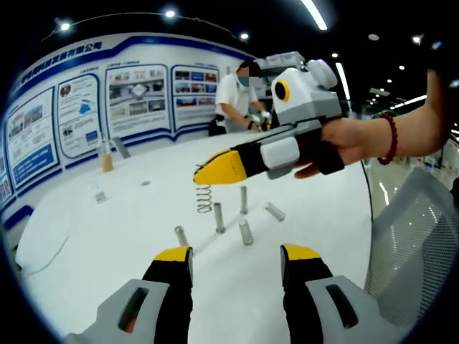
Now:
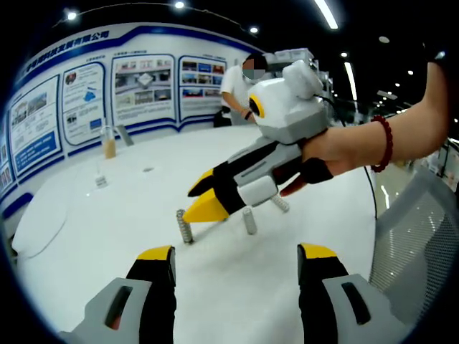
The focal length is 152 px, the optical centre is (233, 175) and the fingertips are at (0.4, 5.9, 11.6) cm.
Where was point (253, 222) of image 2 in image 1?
[249, 233]
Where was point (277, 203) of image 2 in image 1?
[273, 213]
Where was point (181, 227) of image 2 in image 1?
[180, 242]
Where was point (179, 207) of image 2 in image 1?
[177, 224]
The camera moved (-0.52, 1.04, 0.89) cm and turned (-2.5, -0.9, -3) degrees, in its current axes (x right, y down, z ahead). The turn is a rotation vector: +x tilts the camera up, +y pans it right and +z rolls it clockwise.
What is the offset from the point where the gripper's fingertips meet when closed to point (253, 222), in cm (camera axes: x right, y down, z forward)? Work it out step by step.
In image 1: (249, 233)
Lens distortion: small
With the camera's turn undone = (249, 233) rotated by (2.5, 0.9, 3) degrees = (248, 226)
Parallax in x = 248 - 253 = -5 px, too small to triangulate
Depth by eye ≈ 23.4 cm
Right of the camera ≈ 3.2 cm
Down from the camera ≈ 7.5 cm
From the fingertips = (right, down, depth) - fingertips = (3.2, 7.5, 23.4) - (0.4, 5.9, 11.6) = (2.8, 1.6, 11.8) cm
Between the fingers? no
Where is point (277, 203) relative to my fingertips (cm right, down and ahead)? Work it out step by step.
In image 1: (273, 213)
Lens distortion: small
With the camera's turn undone = (273, 213) rotated by (2.5, 0.9, 3) degrees = (273, 208)
Parallax in y = 208 - 203 = 5 px, too small to triangulate
Depth by eye ≈ 28.1 cm
Right of the camera ≈ 8.6 cm
Down from the camera ≈ 5.4 cm
From the fingertips = (right, down, depth) - fingertips = (8.6, 5.4, 28.1) - (0.4, 5.9, 11.6) = (8.2, -0.5, 16.5) cm
Between the fingers? no
